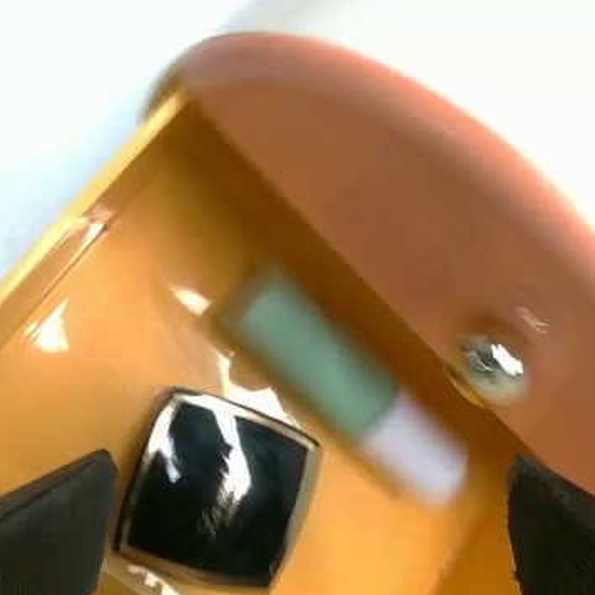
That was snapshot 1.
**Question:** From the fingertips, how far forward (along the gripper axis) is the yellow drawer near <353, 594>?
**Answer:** 3.0 centimetres

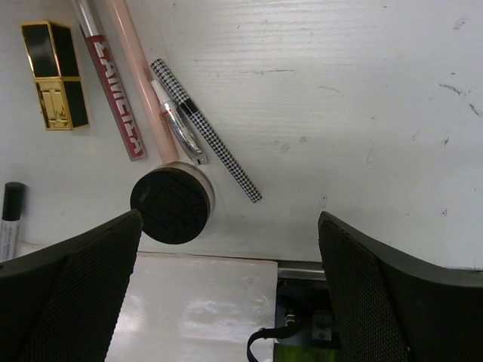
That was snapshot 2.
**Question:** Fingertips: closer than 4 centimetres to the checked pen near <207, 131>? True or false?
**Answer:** False

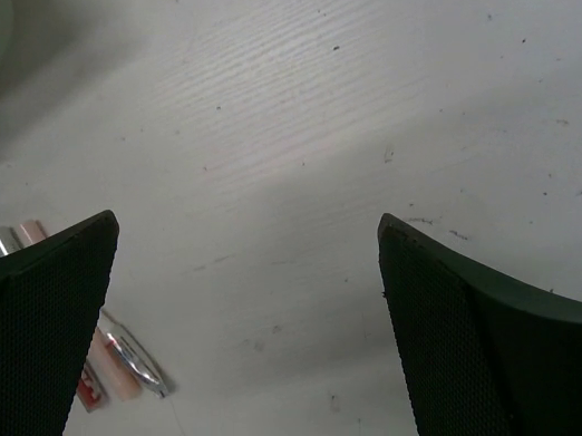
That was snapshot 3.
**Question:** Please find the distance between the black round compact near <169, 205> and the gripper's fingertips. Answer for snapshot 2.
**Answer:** 9.0 centimetres

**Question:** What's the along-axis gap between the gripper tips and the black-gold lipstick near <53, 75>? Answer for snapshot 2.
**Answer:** 11.0 centimetres

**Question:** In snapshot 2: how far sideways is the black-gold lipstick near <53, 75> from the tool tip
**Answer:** Left 12.8 centimetres

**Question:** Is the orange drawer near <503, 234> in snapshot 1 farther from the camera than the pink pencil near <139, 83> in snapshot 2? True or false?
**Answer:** False

